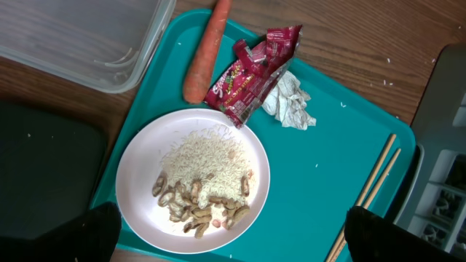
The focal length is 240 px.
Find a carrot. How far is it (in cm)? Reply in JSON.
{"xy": [198, 78], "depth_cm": 26.0}
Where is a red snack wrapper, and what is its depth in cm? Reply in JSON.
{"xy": [237, 94], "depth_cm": 28.5}
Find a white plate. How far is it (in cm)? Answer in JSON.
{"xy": [140, 168], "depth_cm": 28.0}
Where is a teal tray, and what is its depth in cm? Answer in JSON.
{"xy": [292, 233], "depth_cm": 35.9}
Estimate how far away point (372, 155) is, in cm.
37.4
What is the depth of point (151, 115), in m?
0.280
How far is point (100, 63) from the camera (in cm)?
25.9
